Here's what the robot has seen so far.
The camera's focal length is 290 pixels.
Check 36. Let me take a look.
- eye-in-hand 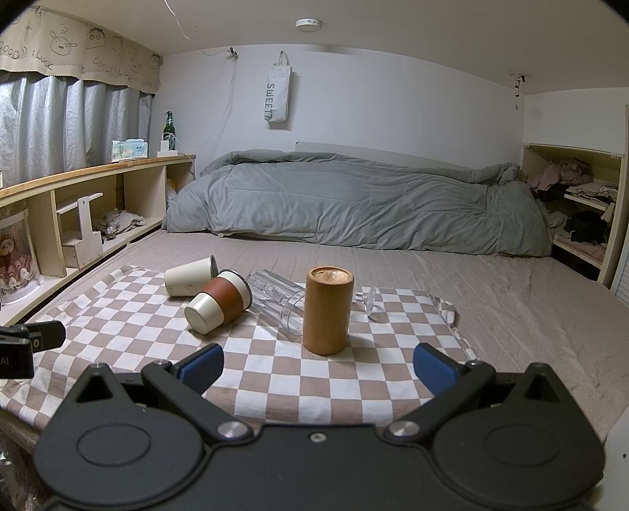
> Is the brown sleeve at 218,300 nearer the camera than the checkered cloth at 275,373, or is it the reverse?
the checkered cloth
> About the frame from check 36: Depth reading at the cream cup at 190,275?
20.8 inches
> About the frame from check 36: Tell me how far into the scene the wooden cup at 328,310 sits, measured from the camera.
16.3 inches
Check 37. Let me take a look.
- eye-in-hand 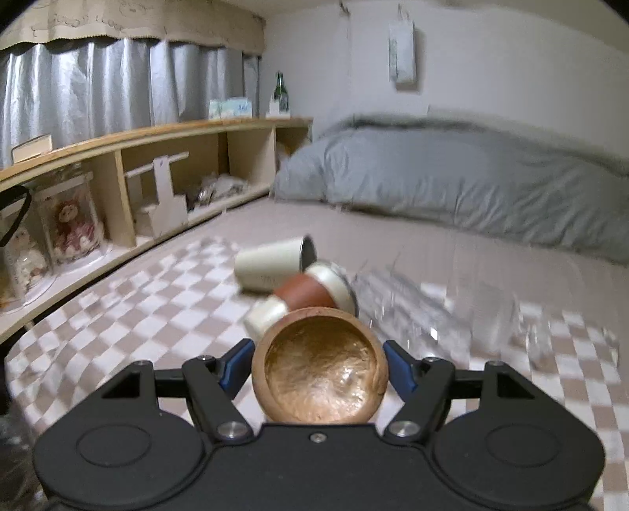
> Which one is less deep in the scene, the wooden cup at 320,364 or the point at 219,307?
the wooden cup at 320,364
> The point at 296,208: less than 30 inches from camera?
no
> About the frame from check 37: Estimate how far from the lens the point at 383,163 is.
37.0 inches
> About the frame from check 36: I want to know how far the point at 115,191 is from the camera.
43.2 inches
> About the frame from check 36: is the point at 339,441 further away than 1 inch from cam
yes
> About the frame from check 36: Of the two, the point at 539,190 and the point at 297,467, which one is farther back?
the point at 539,190
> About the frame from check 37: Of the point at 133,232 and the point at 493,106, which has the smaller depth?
the point at 133,232
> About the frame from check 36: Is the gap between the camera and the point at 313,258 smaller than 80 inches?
yes
